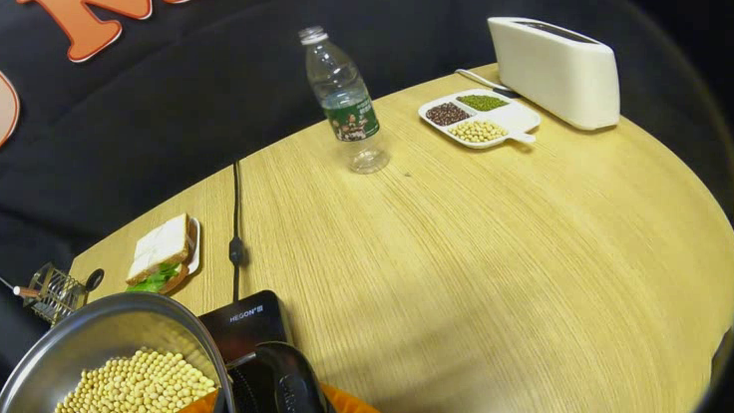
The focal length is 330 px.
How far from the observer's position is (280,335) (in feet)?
0.721

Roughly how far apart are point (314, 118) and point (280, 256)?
39.9 cm

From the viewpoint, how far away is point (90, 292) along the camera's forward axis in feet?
1.231

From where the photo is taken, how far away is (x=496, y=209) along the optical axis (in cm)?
34.0

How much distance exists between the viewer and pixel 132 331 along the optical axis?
0.173 meters

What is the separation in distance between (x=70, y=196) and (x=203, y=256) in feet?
1.451

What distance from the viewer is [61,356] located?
0.143m

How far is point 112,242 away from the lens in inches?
18.99

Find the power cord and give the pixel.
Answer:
(235, 216)

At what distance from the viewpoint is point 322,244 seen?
0.360 meters

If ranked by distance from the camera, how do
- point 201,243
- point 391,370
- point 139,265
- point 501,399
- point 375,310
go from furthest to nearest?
point 201,243 > point 139,265 > point 375,310 > point 391,370 > point 501,399

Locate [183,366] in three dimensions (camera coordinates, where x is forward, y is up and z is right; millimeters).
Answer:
(169, -127, -122)

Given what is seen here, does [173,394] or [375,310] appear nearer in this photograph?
[173,394]

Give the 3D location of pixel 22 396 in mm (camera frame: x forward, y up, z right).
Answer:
(97, -177, -275)

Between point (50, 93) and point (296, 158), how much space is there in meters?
0.511

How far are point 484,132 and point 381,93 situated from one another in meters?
0.312

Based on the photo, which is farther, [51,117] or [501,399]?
[51,117]

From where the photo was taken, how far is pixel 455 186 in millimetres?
383
